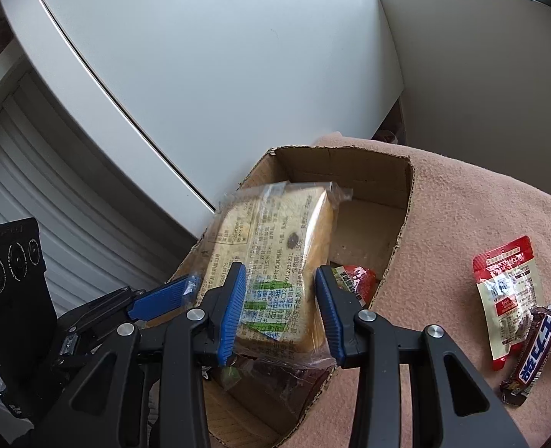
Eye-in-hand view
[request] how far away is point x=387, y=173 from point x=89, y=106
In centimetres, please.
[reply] Around 27.3 centimetres, point to point.
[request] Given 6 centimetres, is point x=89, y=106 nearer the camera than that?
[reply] No
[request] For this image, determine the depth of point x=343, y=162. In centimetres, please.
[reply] I'd say 21.5 centimetres.
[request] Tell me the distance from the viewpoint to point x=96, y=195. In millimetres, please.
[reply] Depth: 271 millimetres.
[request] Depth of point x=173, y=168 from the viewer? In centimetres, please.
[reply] Estimated at 22.4 centimetres.
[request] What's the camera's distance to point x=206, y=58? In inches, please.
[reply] 7.8 inches.
